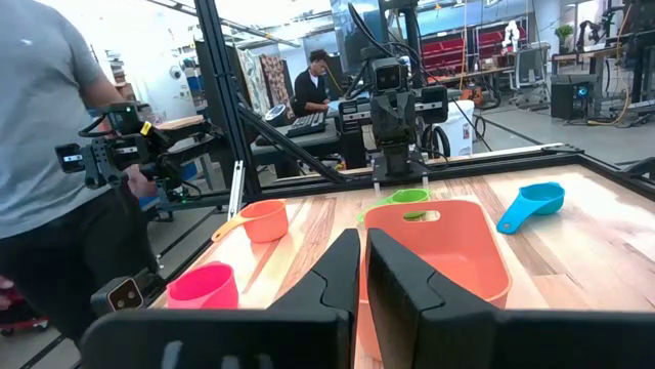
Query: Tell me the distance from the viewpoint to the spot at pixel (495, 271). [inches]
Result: 12.4
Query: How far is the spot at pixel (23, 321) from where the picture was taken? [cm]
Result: 185.0
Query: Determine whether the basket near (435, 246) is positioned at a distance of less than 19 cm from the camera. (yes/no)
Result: No
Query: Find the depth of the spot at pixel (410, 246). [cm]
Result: 44.5
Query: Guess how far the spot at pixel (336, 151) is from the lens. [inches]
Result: 46.8
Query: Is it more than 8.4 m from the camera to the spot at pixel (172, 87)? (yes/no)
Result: No
